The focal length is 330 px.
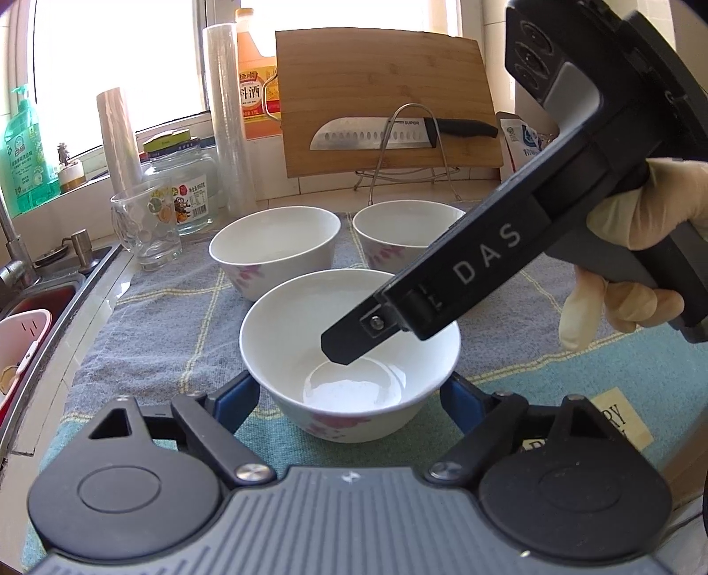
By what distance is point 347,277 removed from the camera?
195 mm

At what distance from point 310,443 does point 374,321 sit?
93mm

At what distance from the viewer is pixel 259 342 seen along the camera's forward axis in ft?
0.520

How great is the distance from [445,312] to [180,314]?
0.833 ft

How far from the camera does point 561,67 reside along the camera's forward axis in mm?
84

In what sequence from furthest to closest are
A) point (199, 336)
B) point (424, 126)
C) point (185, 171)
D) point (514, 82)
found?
point (514, 82) > point (424, 126) > point (185, 171) > point (199, 336)

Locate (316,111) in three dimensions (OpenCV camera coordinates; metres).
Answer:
(-0.048, -0.262, 0.414)

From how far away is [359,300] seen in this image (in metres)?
0.193

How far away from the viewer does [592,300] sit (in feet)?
0.388

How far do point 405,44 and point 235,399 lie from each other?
0.554 m

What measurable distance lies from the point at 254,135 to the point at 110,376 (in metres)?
0.420

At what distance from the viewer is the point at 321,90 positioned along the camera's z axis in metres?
0.409

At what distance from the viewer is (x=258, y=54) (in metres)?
0.404

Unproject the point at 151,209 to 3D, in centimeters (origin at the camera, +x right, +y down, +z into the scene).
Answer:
(-22.2, -9.7, 31.3)

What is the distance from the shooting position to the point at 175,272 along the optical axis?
1.087ft

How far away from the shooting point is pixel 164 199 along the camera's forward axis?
32.4cm

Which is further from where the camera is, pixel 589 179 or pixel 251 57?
pixel 251 57

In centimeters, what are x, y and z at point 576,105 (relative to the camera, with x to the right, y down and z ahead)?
(9.5, -8.0, 9.6)

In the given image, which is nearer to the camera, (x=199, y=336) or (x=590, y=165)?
(x=590, y=165)

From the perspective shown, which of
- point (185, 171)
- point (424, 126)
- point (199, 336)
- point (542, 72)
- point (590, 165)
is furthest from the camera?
point (424, 126)

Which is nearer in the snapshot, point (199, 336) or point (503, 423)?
point (503, 423)

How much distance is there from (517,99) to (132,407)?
730 millimetres
